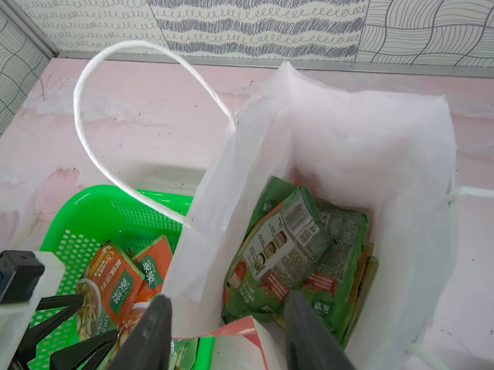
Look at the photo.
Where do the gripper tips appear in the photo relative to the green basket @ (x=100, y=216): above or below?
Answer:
below
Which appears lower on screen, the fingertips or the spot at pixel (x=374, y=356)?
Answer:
the spot at pixel (x=374, y=356)
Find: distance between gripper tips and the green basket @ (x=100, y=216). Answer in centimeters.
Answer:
39.2 cm
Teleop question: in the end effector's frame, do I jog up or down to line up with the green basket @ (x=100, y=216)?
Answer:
down
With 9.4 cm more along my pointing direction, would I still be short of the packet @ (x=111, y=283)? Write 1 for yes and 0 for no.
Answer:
1
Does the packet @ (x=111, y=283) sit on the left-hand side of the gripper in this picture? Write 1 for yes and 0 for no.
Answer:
1
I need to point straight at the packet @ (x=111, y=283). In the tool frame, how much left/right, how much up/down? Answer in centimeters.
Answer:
left by 15.7 cm; down by 22.7 cm
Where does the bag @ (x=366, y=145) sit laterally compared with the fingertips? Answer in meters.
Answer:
right by 0.119 m
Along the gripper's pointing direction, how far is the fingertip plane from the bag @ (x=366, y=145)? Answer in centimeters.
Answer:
14.8 cm
